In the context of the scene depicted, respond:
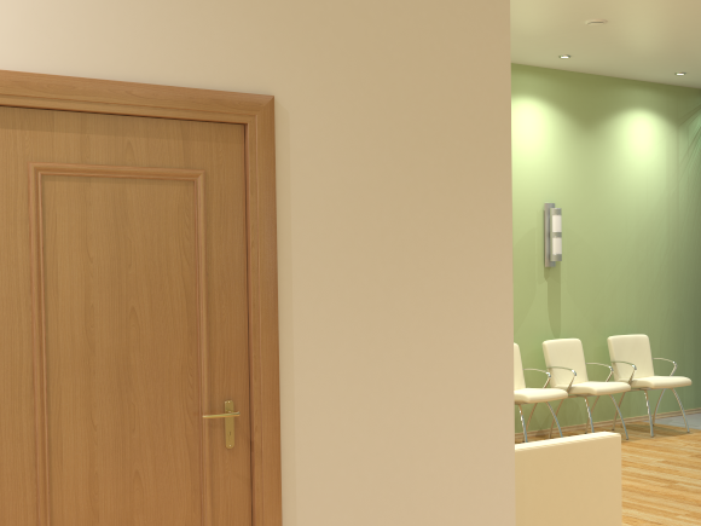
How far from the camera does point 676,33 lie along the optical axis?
27.1ft

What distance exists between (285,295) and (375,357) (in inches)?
16.5

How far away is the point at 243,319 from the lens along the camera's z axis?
11.5ft

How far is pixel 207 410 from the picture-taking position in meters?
3.43

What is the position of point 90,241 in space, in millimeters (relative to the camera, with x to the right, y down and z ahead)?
(-767, -63, 3250)

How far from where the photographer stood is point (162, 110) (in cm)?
335

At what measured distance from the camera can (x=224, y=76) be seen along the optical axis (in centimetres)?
348

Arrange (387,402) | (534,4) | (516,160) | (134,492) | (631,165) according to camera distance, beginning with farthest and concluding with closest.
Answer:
(631,165), (516,160), (534,4), (387,402), (134,492)

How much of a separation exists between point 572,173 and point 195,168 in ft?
22.8

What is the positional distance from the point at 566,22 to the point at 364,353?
4.91 meters

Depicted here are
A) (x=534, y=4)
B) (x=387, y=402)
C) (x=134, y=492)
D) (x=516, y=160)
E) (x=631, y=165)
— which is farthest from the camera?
(x=631, y=165)

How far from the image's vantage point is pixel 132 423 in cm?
331

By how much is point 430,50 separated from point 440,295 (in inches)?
35.2

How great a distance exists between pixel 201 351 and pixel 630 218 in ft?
25.0

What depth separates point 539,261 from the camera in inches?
380

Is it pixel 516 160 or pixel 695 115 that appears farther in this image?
pixel 695 115

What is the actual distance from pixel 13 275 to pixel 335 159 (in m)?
1.13

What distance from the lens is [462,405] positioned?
3.98 m

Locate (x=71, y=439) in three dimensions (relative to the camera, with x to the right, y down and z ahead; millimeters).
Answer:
(-816, 520, 3211)

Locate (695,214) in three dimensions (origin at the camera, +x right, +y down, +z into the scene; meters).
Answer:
(3.55, -0.50, 10.82)

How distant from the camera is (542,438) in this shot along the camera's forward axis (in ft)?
31.1

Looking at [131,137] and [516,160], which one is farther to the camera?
[516,160]
